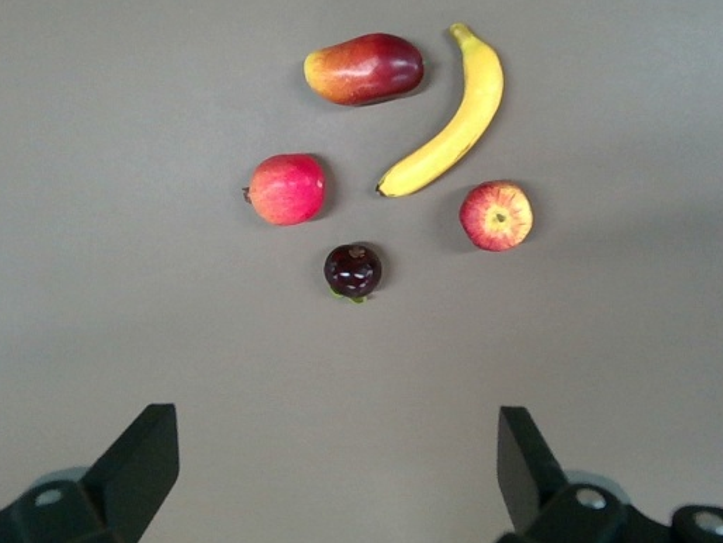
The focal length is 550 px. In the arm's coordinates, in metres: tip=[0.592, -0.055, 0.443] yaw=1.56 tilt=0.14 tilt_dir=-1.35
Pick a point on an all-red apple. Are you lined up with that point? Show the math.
All-red apple: pixel (287, 189)
Going straight down, the gripper lands at: (420, 234)
Gap right in the picture: about -0.129 m
Gap up in the picture: about 0.056 m
Picture right, in the arm's axes = (cos(yaw), sin(yaw)) = (cos(1.56), sin(1.56)) = (0.011, 1.000)
Picture up, in the arm's axes = (-sin(yaw), cos(yaw)) = (-1.000, 0.011)
Move = gap right * picture right + gap up * picture up = -0.129 * (0.011, 1.000) + 0.056 * (-1.000, 0.011) = (-0.057, -0.128) m
Target = tip + move = (0.592, -0.055) + (-0.057, -0.128) = (0.535, -0.183) m
Distance to move = sqrt((-0.057)^2 + (-0.128)^2) = 0.140 m
Lined up (within 0.02 m)? 0.140 >= 0.02, so no
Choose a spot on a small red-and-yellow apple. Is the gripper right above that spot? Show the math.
Small red-and-yellow apple: pixel (497, 215)
Going straight down, the gripper lands at: (420, 234)
Gap right in the picture: about 0.078 m
Gap up in the picture: about 0.028 m
Picture right, in the arm's axes = (cos(yaw), sin(yaw)) = (cos(1.56), sin(1.56)) = (0.011, 1.000)
Picture up, in the arm's axes = (-sin(yaw), cos(yaw)) = (-1.000, 0.011)
Move = gap right * picture right + gap up * picture up = 0.078 * (0.011, 1.000) + 0.028 * (-1.000, 0.011) = (-0.027, 0.078) m
Target = tip + move = (0.592, -0.055) + (-0.027, 0.078) = (0.565, 0.023) m
Distance to move = sqrt((-0.027)^2 + 0.078^2) = 0.083 m
Lined up (within 0.02 m)? 0.083 >= 0.02, so no
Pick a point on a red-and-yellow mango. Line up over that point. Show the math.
Red-and-yellow mango: pixel (363, 69)
Going straight down, the gripper lands at: (420, 234)
Gap right in the picture: about -0.051 m
Gap up in the picture: about 0.171 m
Picture right, in the arm's axes = (cos(yaw), sin(yaw)) = (cos(1.56), sin(1.56)) = (0.011, 1.000)
Picture up, in the arm's axes = (-sin(yaw), cos(yaw)) = (-1.000, 0.011)
Move = gap right * picture right + gap up * picture up = -0.051 * (0.011, 1.000) + 0.171 * (-1.000, 0.011) = (-0.172, -0.049) m
Target = tip + move = (0.592, -0.055) + (-0.172, -0.049) = (0.420, -0.104) m
Distance to move = sqrt((-0.172)^2 + (-0.049)^2) = 0.179 m
Lined up already (within 0.02 m)? 0.179 >= 0.02, so no
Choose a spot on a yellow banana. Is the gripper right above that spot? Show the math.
Yellow banana: pixel (470, 121)
Going straight down, the gripper lands at: (420, 234)
Gap right in the picture: about 0.053 m
Gap up in the picture: about 0.120 m
Picture right, in the arm's axes = (cos(yaw), sin(yaw)) = (cos(1.56), sin(1.56)) = (0.011, 1.000)
Picture up, in the arm's axes = (-sin(yaw), cos(yaw)) = (-1.000, 0.011)
Move = gap right * picture right + gap up * picture up = 0.053 * (0.011, 1.000) + 0.120 * (-1.000, 0.011) = (-0.119, 0.054) m
Target = tip + move = (0.592, -0.055) + (-0.119, 0.054) = (0.473, -0.001) m
Distance to move = sqrt((-0.119)^2 + 0.054^2) = 0.131 m
Lined up (within 0.02 m)? 0.131 >= 0.02, so no
